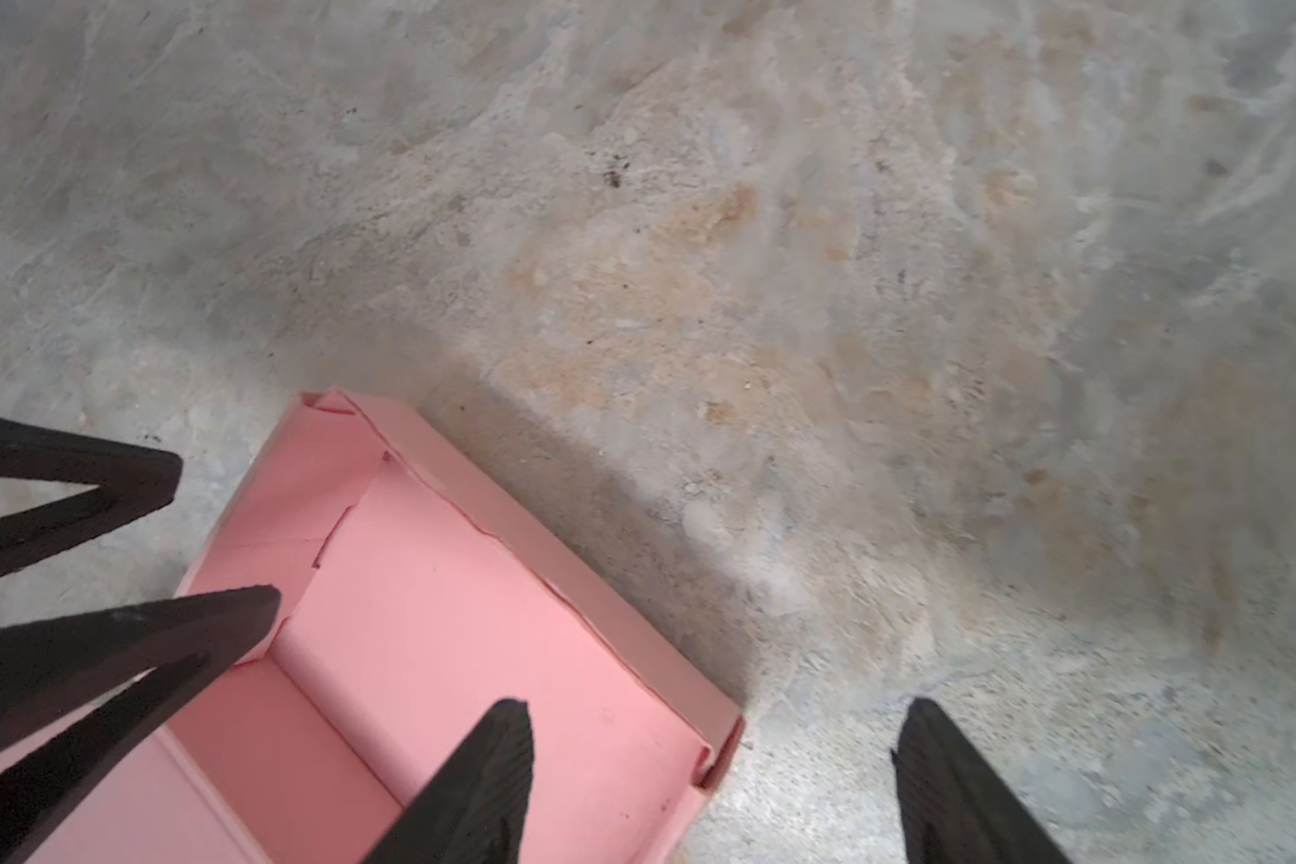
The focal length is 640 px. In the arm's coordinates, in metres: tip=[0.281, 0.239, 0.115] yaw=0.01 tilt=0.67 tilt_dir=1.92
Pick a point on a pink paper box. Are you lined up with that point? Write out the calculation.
Pink paper box: at (441, 606)
Where the gripper would land if lowered vertically: (780, 606)
Gap right in the image ≈ -0.116 m
Gap up in the image ≈ -0.005 m
Image right, in the arm's axes = (cos(yaw), sin(yaw)) = (cos(0.01), sin(0.01)) = (1.000, 0.010)
Image up, in the arm's axes = (-sin(yaw), cos(yaw)) = (-0.010, 1.000)
Move = gap right * image right + gap up * image up = -0.116 * (1.000, 0.010) + (-0.005) * (-0.010, 1.000) = (-0.116, -0.006) m
New position = tip + move = (0.281, 0.239) + (-0.116, -0.006) = (0.165, 0.233) m
Distance to move = sqrt((-0.116)^2 + (-0.006)^2) = 0.116 m
Lined up (within 0.02 m)? 0.116 >= 0.02, so no
